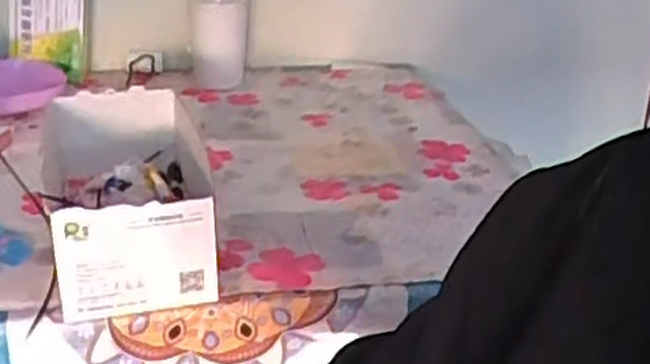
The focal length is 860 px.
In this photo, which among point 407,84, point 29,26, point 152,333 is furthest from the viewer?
point 407,84

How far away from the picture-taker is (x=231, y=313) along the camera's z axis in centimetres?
69.3

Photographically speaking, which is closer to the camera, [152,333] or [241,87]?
[152,333]

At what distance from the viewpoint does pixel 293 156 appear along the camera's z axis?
0.922 metres

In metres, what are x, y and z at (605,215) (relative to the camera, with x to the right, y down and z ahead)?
(0.087, 0.010, 0.265)

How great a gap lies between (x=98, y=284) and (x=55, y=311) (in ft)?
0.162

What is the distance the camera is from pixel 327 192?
86.6cm

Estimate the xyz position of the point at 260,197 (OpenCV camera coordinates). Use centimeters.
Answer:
(-6.4, 1.5, 84.6)

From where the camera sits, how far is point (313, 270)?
2.388 ft

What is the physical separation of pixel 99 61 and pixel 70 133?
0.606 m

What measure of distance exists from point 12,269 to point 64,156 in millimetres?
167

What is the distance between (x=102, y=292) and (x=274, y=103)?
1.576 feet

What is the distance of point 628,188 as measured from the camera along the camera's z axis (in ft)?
0.870

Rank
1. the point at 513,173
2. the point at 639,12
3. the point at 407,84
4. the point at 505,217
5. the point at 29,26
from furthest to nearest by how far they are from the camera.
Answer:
the point at 639,12 → the point at 407,84 → the point at 29,26 → the point at 513,173 → the point at 505,217

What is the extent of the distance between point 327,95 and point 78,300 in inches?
21.45

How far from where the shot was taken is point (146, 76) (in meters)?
1.165

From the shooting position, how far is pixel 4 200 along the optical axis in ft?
2.761

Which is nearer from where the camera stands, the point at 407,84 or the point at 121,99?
the point at 121,99

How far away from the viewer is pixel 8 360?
0.658m

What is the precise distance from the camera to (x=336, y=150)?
3.170ft

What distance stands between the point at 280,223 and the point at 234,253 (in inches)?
2.53

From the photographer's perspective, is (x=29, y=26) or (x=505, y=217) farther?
(x=29, y=26)

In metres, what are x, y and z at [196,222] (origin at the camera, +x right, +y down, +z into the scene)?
(-0.097, 0.030, 0.649)
